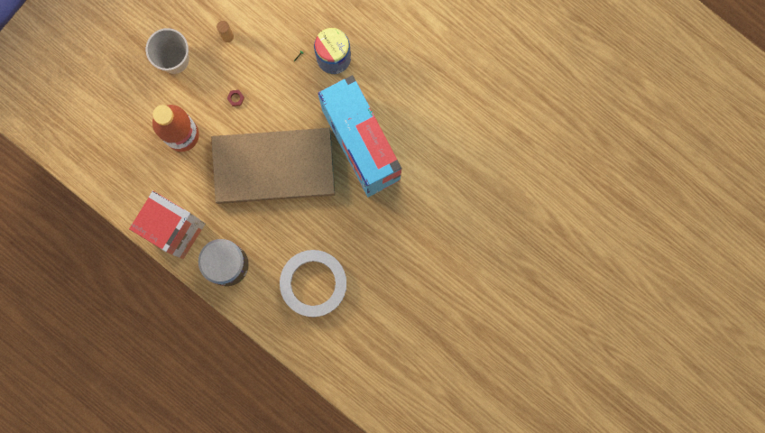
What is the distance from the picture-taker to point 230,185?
254.9 centimetres

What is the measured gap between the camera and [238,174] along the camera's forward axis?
2.551 metres

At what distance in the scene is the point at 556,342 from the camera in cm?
255.9

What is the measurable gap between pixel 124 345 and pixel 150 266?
0.607ft

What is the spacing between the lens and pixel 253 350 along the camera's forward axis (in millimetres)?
3371

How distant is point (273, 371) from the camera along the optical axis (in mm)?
3368

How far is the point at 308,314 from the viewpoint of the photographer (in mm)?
2538

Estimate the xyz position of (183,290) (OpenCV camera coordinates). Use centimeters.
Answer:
(-44.7, 16.7, 338.2)

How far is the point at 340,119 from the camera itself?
2398mm

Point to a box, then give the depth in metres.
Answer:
(272, 165), 2.552 metres

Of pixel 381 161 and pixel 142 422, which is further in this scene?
pixel 142 422

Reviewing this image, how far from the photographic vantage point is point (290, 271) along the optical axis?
2543 mm

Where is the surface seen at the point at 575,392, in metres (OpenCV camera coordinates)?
(0.327, 0.299, 2.552)

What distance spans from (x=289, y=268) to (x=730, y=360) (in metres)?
0.766

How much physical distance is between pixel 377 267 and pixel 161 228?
0.402 metres

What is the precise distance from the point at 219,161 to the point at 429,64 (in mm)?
398

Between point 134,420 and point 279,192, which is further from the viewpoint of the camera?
point 134,420
